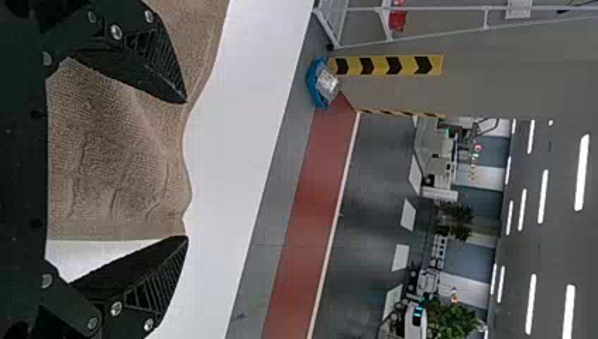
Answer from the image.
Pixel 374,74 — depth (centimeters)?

215.2 cm.

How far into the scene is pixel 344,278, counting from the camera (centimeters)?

344.1 cm.

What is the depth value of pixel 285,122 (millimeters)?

1904 mm.

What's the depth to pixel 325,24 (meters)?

2.009 m.

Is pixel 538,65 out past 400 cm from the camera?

No.

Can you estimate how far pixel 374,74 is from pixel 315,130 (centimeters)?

57.8 cm.

